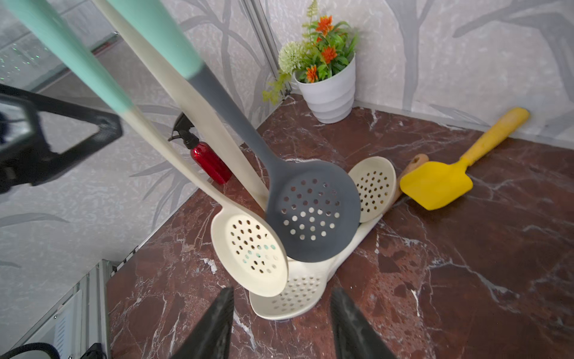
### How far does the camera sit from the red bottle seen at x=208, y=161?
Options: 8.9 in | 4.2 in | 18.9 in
18.9 in

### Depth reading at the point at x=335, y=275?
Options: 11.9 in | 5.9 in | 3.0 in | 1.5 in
11.9 in

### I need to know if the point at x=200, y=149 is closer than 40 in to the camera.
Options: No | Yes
Yes

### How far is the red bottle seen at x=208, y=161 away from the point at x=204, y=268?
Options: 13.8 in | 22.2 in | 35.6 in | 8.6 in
8.6 in

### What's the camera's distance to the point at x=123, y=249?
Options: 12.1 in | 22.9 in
22.9 in

